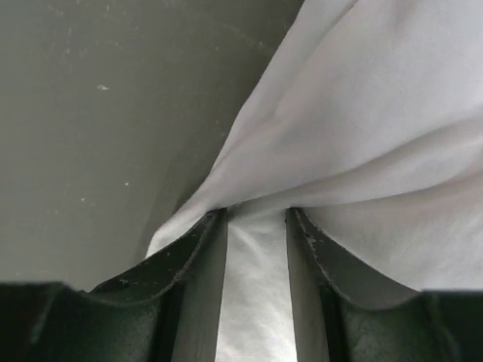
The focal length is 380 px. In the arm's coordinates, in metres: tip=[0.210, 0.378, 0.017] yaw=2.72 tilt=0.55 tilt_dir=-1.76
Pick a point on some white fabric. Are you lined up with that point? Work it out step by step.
White fabric: at (409, 114)
Spot straight below the gripper: (255, 211)
Gap right in the picture ≈ 0.050 m
Gap up in the picture ≈ 0.043 m
Picture right, in the arm's axes = (cos(yaw), sin(yaw)) = (cos(2.72), sin(2.72)) = (-0.912, 0.409)
Picture up, in the arm's axes = (-sin(yaw), cos(yaw)) = (-0.409, -0.912)
Move = gap right * picture right + gap up * picture up = 0.050 * (-0.912, 0.409) + 0.043 * (-0.409, -0.912) = (-0.063, -0.019) m
Goal = tip + move = (0.210, 0.378) + (-0.063, -0.019) = (0.147, 0.359) m
Distance to move = sqrt((-0.063)^2 + (-0.019)^2) = 0.066 m
Lined up (within 0.02 m)? 0.066 >= 0.02, so no
